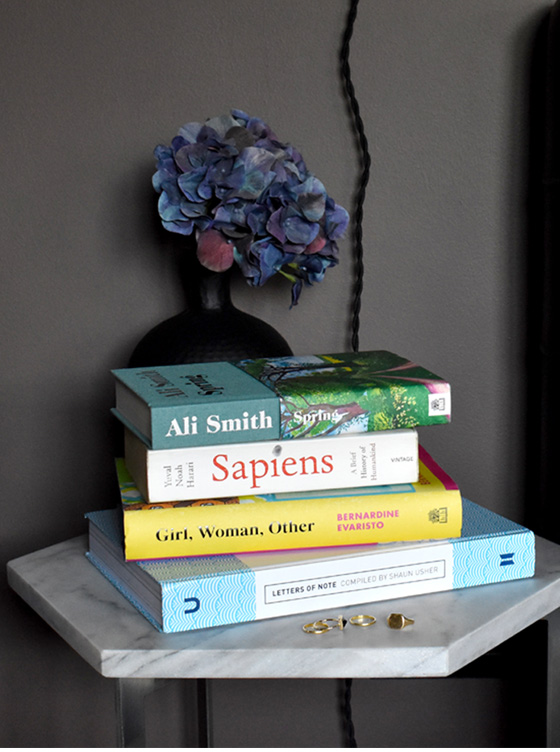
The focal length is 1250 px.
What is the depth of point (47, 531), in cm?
118.9
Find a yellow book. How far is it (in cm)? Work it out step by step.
Pixel: (291, 519)
Edge pixels: (126, 528), (459, 507)
Apparent size = √((459 − 126)² + (528 − 507)²) = 334 px
Actual size ≈ 24.0 cm
Distance = focal length × actual size ÷ apparent size = 1250 × 24.0 ÷ 334 = 89.8 cm
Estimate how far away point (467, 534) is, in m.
0.93
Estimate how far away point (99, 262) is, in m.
1.15
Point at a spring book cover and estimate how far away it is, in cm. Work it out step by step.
Pixel: (278, 398)
Edge pixels: (113, 410), (449, 392)
Apparent size = √((449 − 113)² + (410 − 392)²) = 336 px
Actual size ≈ 24.2 cm
Distance = focal length × actual size ÷ apparent size = 1250 × 24.2 ÷ 336 = 90.0 cm
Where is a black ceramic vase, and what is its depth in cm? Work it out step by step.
Pixel: (208, 328)
Edge pixels: (140, 340), (268, 324)
Apparent size = √((268 − 140)² + (340 − 324)²) = 129 px
Actual size ≈ 10.6 cm
Distance = focal length × actual size ÷ apparent size = 1250 × 10.6 ÷ 129 = 102.7 cm
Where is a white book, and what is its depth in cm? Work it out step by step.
Pixel: (273, 465)
Edge pixels: (131, 473), (417, 457)
Apparent size = √((417 − 131)² + (473 − 457)²) = 286 px
Actual size ≈ 20.5 cm
Distance = focal length × actual size ÷ apparent size = 1250 × 20.5 ÷ 286 = 89.6 cm
